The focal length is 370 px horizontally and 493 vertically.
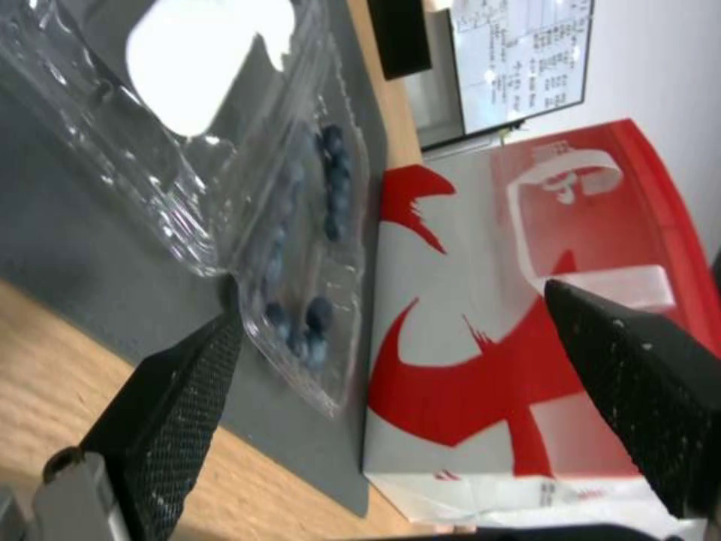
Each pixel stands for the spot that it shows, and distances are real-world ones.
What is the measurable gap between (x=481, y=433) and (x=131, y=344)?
26.0 cm

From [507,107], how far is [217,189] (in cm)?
301.4

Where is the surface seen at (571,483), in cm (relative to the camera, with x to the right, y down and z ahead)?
(15.9, 11.7, 27.3)

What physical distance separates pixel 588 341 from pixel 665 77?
3.356 metres

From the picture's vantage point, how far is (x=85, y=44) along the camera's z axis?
5.01 inches

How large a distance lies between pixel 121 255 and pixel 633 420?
0.159 m

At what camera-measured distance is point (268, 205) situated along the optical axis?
0.742ft

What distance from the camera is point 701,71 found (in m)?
2.480

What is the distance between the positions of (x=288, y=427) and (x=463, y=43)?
269.8cm

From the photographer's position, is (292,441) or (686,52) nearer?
(292,441)

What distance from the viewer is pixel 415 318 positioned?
363 millimetres

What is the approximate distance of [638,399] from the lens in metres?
0.081

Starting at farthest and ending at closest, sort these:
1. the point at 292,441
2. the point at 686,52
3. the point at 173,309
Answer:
the point at 686,52 → the point at 292,441 → the point at 173,309

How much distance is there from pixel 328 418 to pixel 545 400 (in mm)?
172

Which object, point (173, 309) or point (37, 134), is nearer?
point (37, 134)

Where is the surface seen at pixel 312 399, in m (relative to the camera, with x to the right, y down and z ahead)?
(-0.032, 0.063, 0.250)

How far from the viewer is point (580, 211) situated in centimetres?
33.7

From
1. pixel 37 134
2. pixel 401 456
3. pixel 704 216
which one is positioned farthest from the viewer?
pixel 704 216

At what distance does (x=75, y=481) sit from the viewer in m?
0.061

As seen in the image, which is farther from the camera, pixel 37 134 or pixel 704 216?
pixel 704 216

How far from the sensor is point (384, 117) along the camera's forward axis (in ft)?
1.769

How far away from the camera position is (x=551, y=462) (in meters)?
0.275

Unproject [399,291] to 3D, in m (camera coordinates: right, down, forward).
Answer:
(0.042, 0.013, 0.386)
